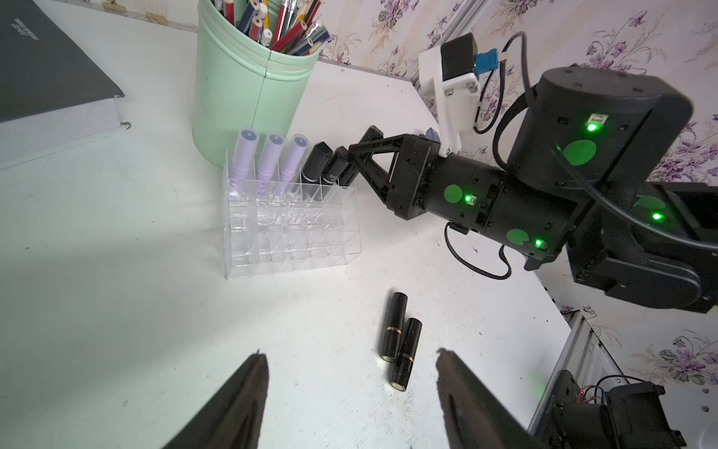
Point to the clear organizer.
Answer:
[291, 248]

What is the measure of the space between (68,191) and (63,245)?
0.159 ft

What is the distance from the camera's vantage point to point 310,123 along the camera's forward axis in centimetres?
42.2

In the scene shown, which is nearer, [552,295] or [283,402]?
[283,402]

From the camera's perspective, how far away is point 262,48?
193mm

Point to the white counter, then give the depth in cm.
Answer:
[116,310], 20.1 cm

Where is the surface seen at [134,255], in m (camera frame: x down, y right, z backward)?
(0.028, -0.195, -0.222)

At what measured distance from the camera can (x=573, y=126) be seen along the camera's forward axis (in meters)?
0.14

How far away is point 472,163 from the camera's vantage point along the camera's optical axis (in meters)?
0.21

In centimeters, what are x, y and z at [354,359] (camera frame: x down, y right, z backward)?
(14.4, 0.0, -28.1)

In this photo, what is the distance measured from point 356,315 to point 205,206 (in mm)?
207

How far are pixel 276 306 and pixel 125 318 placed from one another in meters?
0.12

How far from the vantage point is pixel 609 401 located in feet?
1.15

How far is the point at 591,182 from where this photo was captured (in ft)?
0.50

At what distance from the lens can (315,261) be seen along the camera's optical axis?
1.011ft

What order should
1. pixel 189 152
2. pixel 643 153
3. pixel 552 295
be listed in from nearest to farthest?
pixel 643 153 < pixel 189 152 < pixel 552 295

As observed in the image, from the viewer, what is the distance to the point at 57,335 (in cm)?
17.9

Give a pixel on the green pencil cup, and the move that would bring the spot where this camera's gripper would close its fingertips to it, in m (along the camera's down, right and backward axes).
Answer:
(248, 97), offset (-0.152, -0.093, -0.127)

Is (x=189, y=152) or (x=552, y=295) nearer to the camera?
(x=189, y=152)

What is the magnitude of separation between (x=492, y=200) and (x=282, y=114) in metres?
0.21
